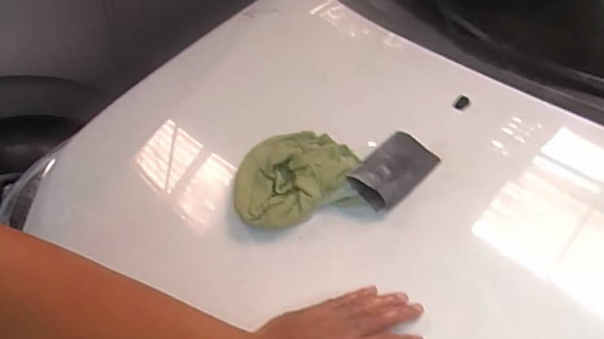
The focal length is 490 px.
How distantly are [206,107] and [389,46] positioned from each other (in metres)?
0.38

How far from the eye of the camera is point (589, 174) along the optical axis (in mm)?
2112

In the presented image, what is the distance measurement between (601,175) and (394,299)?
1951mm

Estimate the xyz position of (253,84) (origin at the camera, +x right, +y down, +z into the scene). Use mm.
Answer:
(-92, -162, 933)

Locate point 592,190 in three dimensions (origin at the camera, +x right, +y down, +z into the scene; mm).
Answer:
(1259, 90, 2124)

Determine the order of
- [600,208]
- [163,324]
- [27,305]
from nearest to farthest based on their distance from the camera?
[27,305]
[163,324]
[600,208]

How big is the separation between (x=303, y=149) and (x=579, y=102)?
0.43 m

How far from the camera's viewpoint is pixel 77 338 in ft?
1.06

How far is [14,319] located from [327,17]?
0.75 metres

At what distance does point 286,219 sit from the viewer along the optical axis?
0.58m

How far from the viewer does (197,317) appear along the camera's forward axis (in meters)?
0.41

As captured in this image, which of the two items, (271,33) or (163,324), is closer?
(163,324)

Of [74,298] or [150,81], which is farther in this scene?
[150,81]

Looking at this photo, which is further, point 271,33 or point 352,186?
point 271,33

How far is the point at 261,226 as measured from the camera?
1.899ft

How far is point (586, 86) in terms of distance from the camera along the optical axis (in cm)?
74.8

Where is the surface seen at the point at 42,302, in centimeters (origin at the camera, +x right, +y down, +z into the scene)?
(-16.3, 8.4, 30.5)

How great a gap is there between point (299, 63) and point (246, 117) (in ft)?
0.56

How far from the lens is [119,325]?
346mm

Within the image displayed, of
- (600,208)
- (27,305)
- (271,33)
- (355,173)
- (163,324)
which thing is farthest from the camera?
(600,208)

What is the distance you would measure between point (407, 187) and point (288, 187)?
0.483 ft

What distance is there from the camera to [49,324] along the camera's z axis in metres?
0.31

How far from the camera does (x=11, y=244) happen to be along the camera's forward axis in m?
0.30
